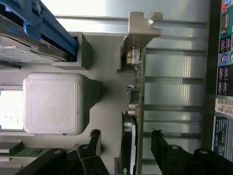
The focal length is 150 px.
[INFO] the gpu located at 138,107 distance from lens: 12.9 cm
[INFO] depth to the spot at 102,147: 20.8 cm
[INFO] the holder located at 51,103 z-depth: 6.5 cm
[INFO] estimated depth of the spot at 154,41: 20.8 cm
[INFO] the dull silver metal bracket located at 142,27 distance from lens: 8.5 cm
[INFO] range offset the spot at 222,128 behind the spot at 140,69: 6.9 cm
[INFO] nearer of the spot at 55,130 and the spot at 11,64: the spot at 55,130
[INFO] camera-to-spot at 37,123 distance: 6.6 cm
